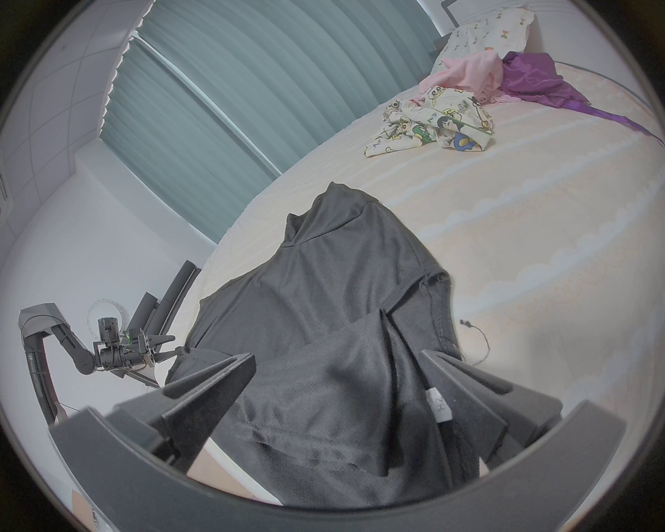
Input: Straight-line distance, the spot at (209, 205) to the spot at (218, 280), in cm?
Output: About 190cm.
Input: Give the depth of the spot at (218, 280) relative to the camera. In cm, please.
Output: About 53cm.
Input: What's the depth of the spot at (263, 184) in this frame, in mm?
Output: About 1674mm.
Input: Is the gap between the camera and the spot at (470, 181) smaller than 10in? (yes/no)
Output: Yes.
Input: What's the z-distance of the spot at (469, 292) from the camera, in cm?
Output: About 10cm.
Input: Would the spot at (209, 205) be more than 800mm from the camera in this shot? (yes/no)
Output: Yes.
